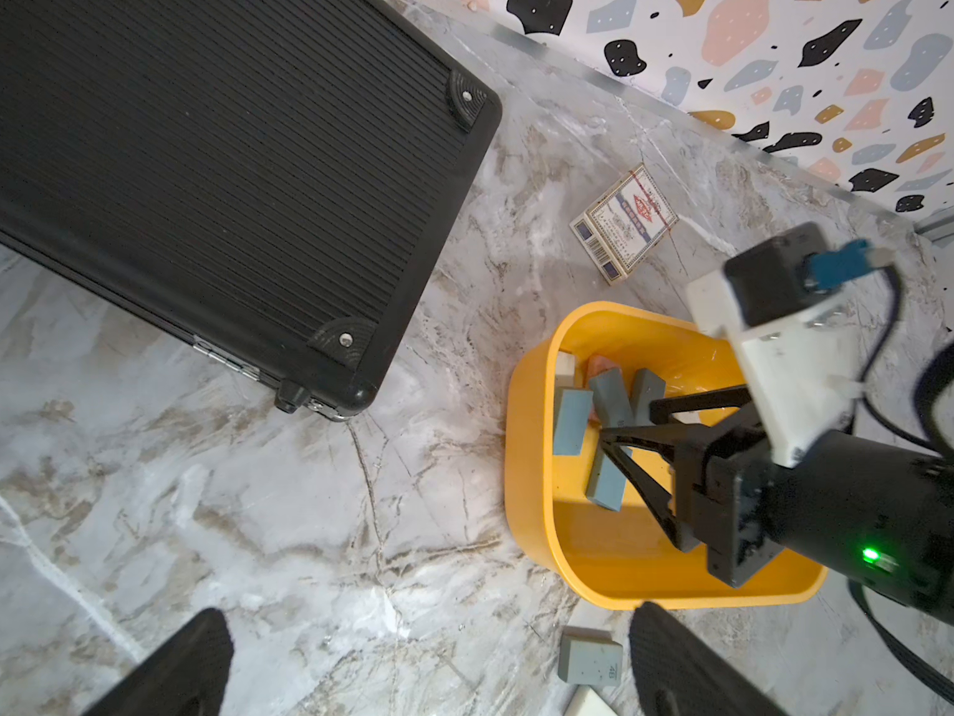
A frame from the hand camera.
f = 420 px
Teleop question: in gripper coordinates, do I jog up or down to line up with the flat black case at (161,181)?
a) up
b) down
a
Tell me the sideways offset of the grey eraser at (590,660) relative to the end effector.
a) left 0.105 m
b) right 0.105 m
b
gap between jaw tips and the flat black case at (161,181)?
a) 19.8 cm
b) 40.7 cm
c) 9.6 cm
a
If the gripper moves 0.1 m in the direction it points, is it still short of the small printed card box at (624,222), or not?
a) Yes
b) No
a
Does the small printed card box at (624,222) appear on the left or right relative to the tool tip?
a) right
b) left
a
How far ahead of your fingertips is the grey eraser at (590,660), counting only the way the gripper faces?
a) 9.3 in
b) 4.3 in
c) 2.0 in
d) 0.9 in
b
